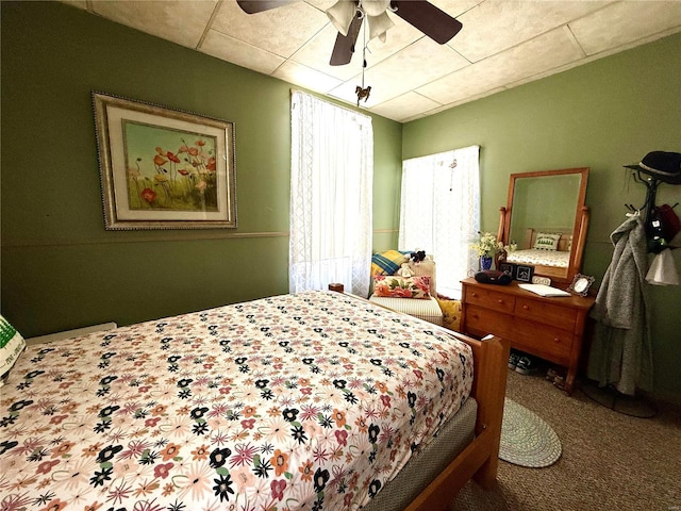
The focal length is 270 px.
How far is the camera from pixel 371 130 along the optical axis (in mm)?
3246

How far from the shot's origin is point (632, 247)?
1.82 m

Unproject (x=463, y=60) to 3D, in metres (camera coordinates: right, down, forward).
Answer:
(0.97, -1.55, 2.16)

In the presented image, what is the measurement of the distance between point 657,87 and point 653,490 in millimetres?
2490

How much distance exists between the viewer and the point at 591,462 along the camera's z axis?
1528mm

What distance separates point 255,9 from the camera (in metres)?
1.19

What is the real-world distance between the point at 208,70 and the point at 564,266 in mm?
3396

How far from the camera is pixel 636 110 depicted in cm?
199

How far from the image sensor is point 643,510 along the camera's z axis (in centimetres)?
128

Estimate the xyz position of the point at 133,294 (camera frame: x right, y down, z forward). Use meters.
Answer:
(-1.58, 0.30, 2.09)

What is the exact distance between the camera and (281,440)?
2.59ft

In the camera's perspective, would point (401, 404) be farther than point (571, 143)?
No

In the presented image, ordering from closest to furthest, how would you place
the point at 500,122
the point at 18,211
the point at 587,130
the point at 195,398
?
the point at 195,398
the point at 18,211
the point at 587,130
the point at 500,122

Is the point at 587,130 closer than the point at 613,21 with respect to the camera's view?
No

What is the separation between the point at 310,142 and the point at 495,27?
168 cm

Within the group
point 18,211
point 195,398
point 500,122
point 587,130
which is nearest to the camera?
point 195,398

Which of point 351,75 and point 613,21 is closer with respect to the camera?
point 613,21

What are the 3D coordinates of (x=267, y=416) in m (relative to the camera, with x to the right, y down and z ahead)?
(-0.23, 0.51, 0.87)

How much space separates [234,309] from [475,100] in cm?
309

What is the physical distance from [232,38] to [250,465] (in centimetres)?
252

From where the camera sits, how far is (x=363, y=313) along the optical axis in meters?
1.76

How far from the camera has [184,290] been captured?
2289 millimetres

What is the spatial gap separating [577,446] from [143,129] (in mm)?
3557
